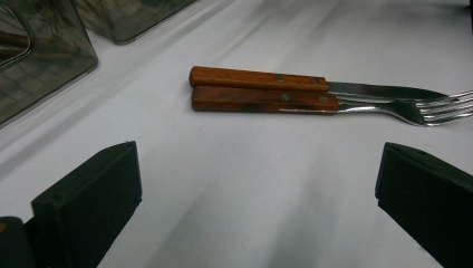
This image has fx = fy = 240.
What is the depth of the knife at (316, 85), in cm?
17.6
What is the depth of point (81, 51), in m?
0.166
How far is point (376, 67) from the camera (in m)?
0.209
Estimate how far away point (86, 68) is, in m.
0.175
